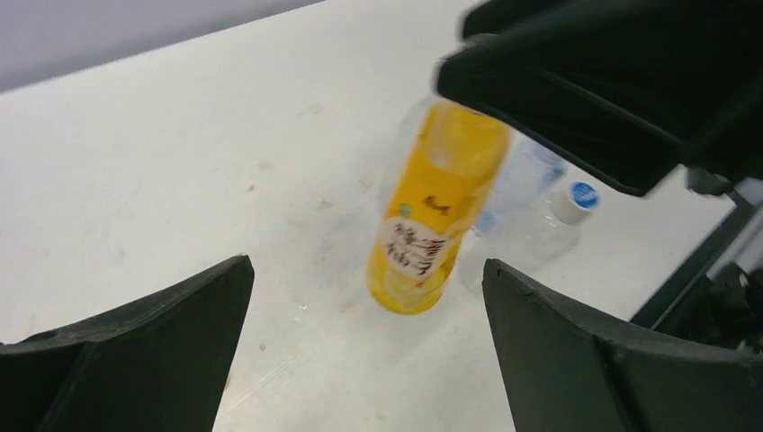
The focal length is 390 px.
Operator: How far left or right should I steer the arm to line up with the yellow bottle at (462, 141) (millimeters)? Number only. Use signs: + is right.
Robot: +40
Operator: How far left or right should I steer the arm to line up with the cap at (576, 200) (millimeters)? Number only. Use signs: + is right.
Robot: +161
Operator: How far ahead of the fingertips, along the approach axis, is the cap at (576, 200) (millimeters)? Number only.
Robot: 130
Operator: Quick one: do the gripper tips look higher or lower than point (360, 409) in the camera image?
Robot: higher
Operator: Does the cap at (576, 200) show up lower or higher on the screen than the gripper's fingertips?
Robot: higher
